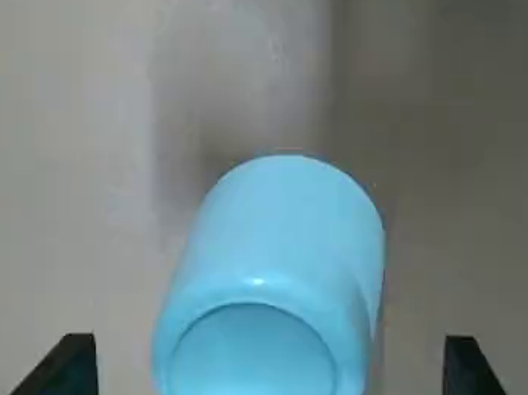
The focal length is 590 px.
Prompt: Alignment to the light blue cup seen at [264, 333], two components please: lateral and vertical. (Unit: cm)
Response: left 0.2 and up 1.0

